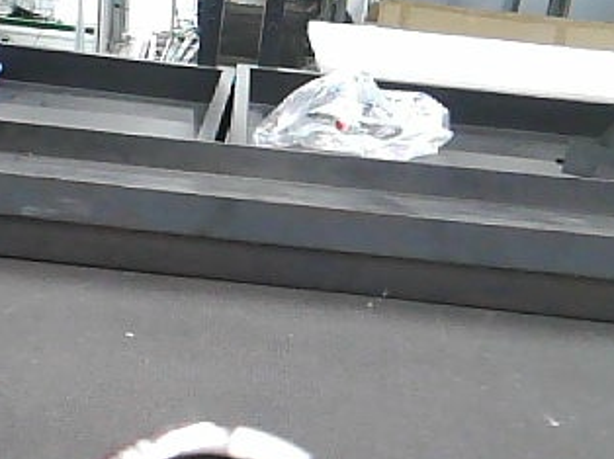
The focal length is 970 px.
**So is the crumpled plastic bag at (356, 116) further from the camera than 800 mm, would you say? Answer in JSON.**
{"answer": true}

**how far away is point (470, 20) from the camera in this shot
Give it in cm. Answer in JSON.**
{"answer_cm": 326.5}

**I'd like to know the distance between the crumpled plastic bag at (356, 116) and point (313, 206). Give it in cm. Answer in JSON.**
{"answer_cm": 74.4}

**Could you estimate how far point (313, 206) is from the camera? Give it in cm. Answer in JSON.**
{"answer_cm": 78.8}

